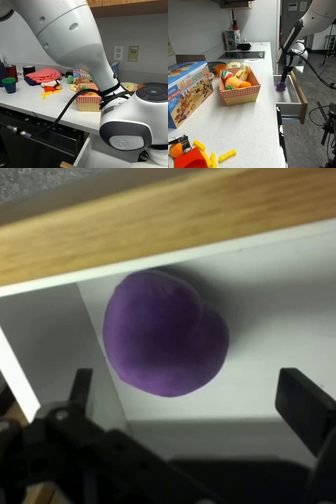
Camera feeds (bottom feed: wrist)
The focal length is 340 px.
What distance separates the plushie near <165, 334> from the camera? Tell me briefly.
7.3 inches from the camera.
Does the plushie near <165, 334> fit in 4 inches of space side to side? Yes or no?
Yes
